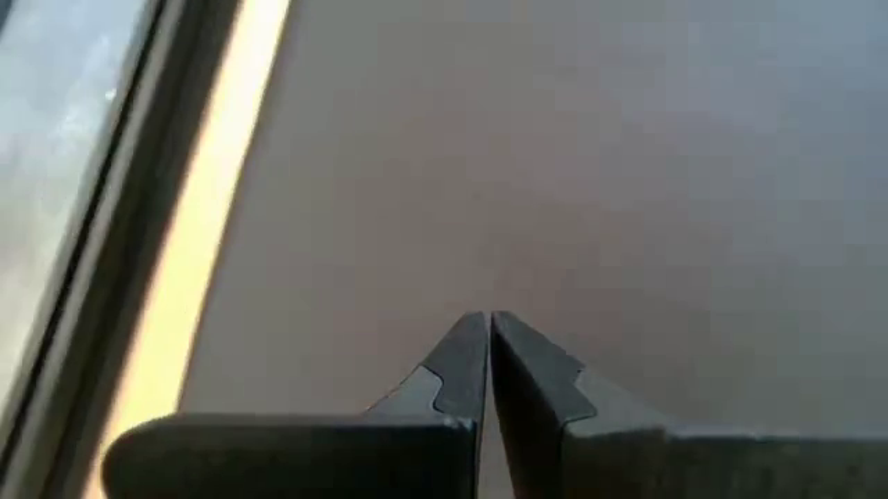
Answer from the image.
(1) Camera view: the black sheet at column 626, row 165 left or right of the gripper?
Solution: right
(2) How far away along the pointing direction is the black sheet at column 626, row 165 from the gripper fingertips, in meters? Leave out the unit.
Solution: 0.019
